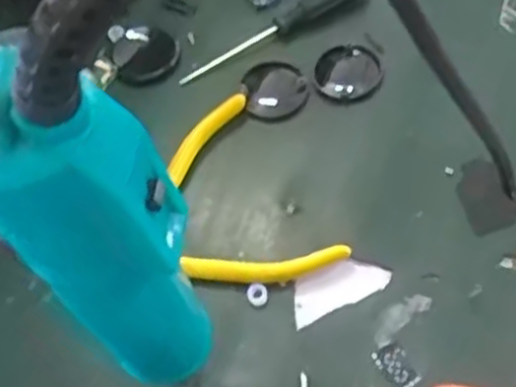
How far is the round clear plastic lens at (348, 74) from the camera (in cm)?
42.1
